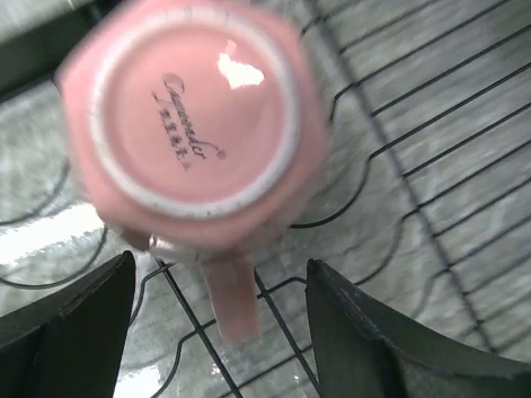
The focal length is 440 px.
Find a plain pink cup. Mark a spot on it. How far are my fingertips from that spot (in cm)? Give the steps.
Where the fingertips would meet: at (219, 267), depth: about 14.9 cm
Plain pink cup: at (195, 113), depth: about 10.0 cm
Ahead = object depth - fingertip depth = 10.0 - 14.9 = -4.9 cm
Right of the fingertips: about -0.4 cm
Down from the fingertips: about -4.1 cm
Distance = sqrt(ahead^2 + right^2 + down^2) = sqrt((-4.9)^2 + (-0.4)^2 + (-4.1)^2) = 6.4 cm
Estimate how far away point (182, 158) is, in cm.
10.1
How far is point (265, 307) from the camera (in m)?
0.234
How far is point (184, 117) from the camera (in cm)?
10.0
